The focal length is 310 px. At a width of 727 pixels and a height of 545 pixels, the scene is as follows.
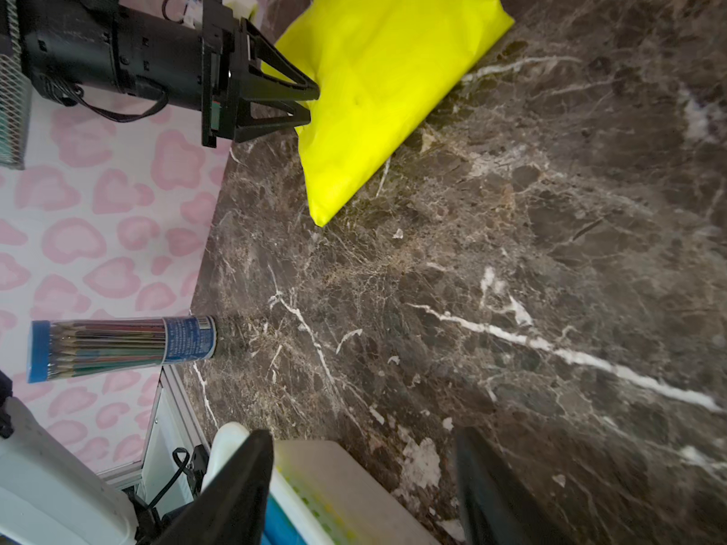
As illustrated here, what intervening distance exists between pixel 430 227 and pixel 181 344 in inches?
15.70

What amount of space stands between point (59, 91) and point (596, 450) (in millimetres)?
416

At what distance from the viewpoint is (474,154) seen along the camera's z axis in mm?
229

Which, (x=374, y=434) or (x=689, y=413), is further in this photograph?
(x=374, y=434)

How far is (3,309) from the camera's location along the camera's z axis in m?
0.43

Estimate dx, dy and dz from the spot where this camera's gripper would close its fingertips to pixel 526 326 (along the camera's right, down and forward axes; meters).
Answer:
(0.107, -0.018, 0.105)

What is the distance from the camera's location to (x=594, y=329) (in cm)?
17.8

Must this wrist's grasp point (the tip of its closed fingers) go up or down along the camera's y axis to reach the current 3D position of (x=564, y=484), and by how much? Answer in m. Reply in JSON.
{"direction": "down", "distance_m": 0.066}

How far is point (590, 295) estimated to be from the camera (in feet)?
0.59

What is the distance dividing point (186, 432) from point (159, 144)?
0.45 m

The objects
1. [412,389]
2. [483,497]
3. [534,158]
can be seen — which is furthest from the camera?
[412,389]

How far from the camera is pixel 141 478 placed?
2.216 feet

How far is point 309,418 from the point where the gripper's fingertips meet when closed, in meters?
0.26

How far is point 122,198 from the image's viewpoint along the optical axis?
46.8cm

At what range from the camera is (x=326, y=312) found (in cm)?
32.2

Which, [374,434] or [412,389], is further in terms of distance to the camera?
[374,434]

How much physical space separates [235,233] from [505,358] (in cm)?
40.1

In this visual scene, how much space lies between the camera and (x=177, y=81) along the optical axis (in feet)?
0.78

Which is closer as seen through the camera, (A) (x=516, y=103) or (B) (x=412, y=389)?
(A) (x=516, y=103)

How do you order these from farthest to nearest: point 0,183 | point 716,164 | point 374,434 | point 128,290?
point 128,290, point 0,183, point 374,434, point 716,164

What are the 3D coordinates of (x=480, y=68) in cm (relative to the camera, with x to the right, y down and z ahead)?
(8.7, -14.2, 23.0)

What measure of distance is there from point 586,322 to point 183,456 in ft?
2.04

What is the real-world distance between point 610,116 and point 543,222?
64 mm

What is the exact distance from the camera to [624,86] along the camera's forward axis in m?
0.18

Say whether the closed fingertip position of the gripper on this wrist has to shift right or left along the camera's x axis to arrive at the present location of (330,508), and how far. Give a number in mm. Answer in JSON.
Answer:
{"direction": "left", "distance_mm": 21}

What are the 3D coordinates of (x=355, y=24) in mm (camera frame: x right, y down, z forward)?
(-7, -209, 276)

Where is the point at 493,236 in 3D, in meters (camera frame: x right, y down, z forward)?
(0.091, -0.023, 0.217)
